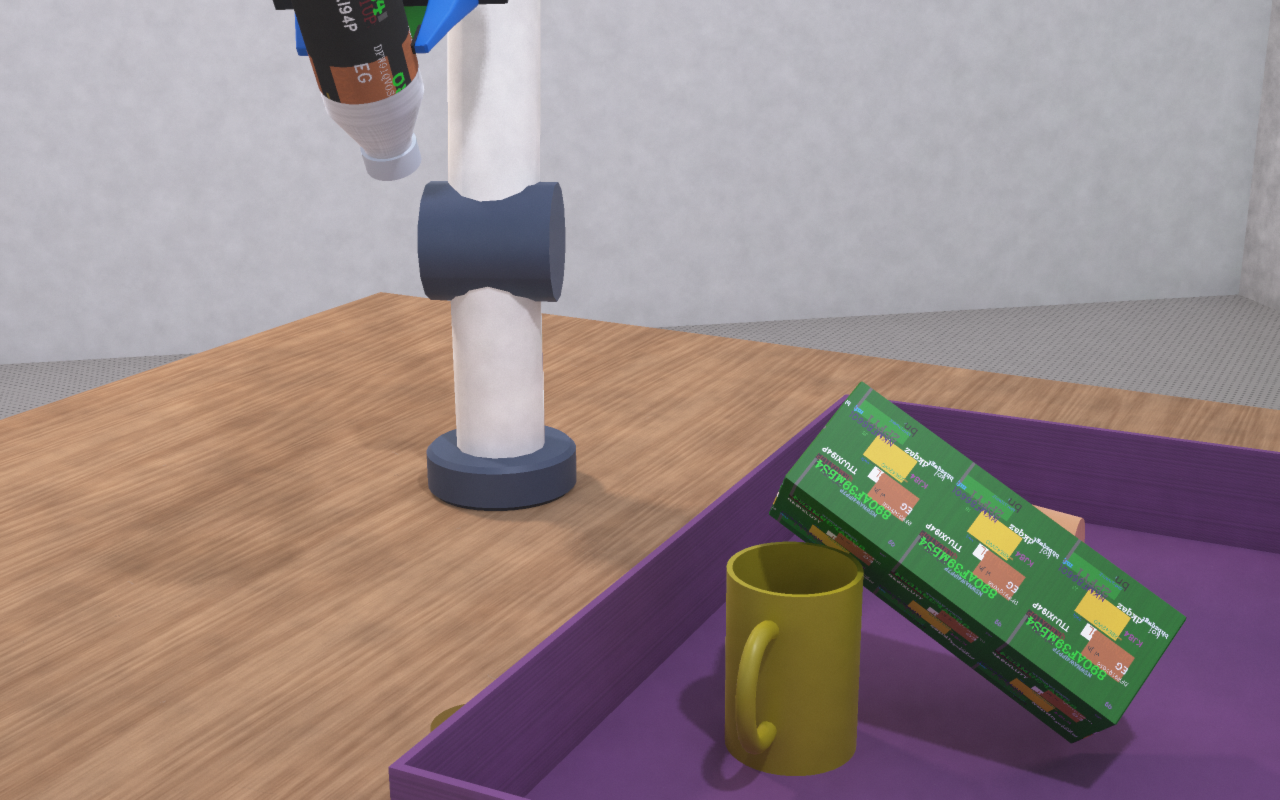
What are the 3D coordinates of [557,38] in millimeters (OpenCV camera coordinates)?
(-223, -979, 4116)

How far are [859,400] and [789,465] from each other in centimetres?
27.2

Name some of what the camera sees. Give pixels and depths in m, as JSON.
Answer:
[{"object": "mug", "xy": [792, 657], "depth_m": 0.762}]

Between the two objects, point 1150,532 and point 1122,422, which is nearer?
point 1150,532

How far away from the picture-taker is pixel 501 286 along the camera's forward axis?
111.2cm

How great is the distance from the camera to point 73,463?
1.253 metres

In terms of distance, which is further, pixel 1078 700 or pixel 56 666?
pixel 56 666

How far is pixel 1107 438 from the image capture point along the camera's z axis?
1.083 meters

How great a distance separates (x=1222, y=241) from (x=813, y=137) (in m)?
1.371

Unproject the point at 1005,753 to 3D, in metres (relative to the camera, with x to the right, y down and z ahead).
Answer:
(0.193, 0.187, 0.802)

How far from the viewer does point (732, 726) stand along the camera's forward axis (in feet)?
2.615

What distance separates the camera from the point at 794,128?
14.163 feet

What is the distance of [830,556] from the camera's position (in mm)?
810

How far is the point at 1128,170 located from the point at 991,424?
3.708 meters

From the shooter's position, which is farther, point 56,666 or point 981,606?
point 56,666

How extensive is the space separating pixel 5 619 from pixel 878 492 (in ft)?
1.872

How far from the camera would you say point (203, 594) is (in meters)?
1.006

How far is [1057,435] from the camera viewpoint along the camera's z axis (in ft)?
3.605
